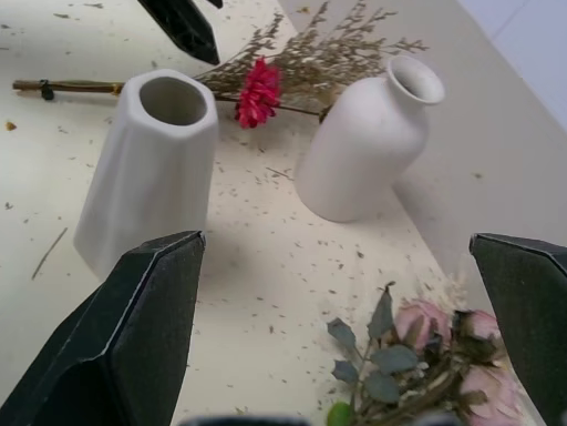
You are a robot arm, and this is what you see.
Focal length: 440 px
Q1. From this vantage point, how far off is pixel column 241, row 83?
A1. 390 mm

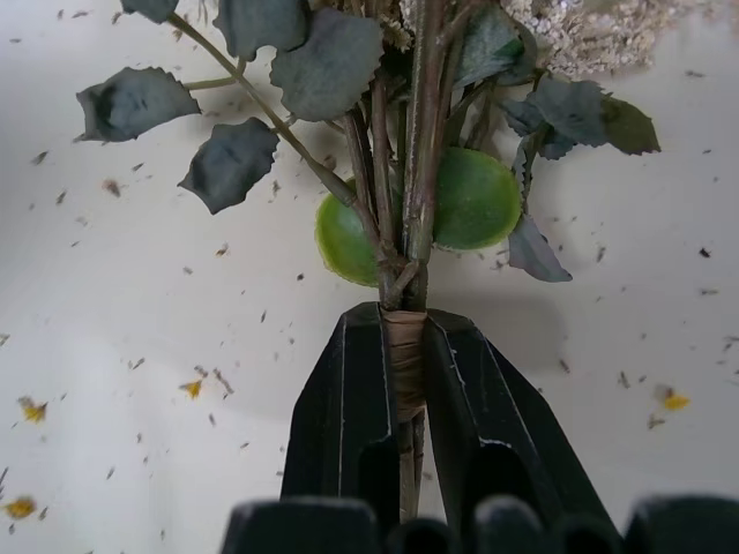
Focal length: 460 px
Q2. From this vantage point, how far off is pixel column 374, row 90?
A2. 93 mm

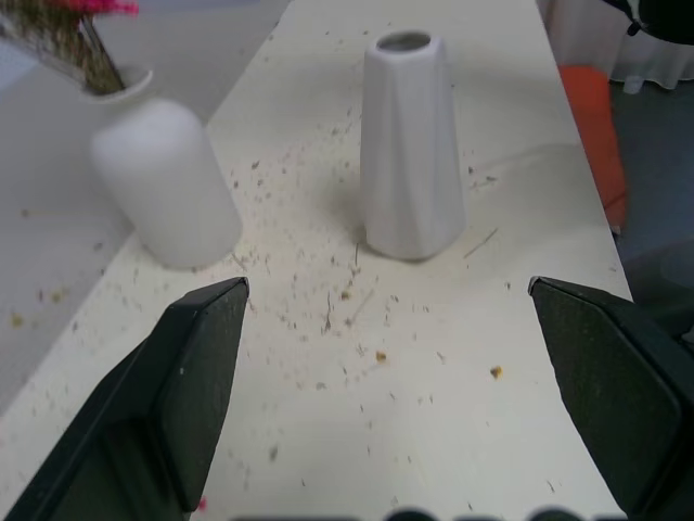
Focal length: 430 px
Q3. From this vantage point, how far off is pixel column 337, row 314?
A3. 292 mm

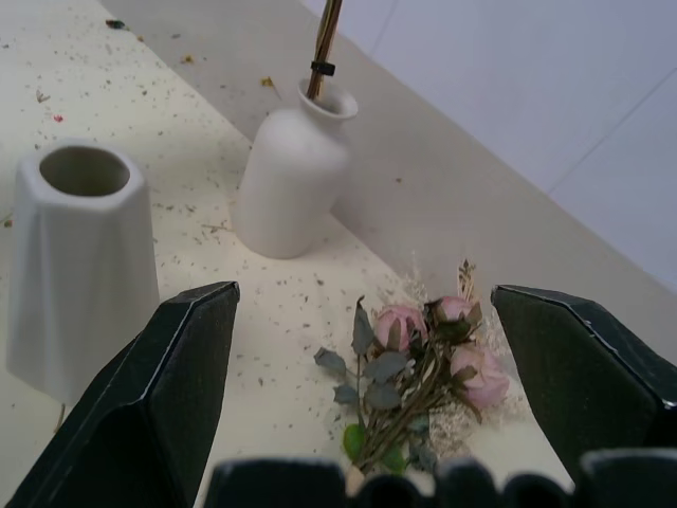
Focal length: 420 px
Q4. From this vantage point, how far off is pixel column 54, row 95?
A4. 397 mm

